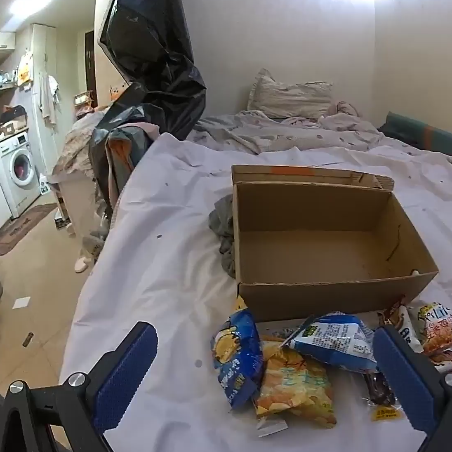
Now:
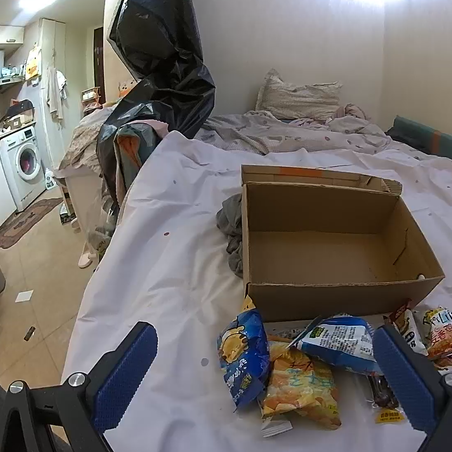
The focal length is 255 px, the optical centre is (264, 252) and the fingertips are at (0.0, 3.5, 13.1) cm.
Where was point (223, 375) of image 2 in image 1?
[217, 376]
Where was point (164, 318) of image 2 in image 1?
[158, 320]
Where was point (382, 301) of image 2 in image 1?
[376, 298]
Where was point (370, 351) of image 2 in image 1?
[365, 349]
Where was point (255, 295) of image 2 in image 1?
[247, 295]
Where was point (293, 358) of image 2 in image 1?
[286, 357]
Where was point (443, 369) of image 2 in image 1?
[439, 365]
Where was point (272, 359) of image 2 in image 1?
[265, 358]
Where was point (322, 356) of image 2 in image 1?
[315, 355]
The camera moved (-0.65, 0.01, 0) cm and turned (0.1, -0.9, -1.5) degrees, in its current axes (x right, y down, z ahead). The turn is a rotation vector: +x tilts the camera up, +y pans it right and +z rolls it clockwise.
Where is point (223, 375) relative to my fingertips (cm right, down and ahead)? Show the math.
Match in image 1: (217, 376)
Lens distortion: too large to triangulate
Depth ≈ 26.5 cm
Right of the camera ≈ -4.7 cm
Down from the camera ≈ 14.1 cm
From the fingertips = (right, down, depth) - fingertips = (-4.7, 14.1, 26.5) - (0.0, 3.5, 13.1) = (-4.7, 10.6, 13.4) cm
Is that point where the fingertips would close? no
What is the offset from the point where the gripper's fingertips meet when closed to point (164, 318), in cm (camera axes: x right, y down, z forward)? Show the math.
Match in image 1: (158, 320)
Lens distortion: too large to triangulate
Depth ≈ 32.4 cm
Right of the camera ≈ -13.7 cm
Down from the camera ≈ 9.1 cm
From the fingertips = (right, down, depth) - fingertips = (-13.7, 9.1, 32.4) - (0.0, 3.5, 13.1) = (-13.7, 5.6, 19.3) cm
Is that point where the fingertips would close? no
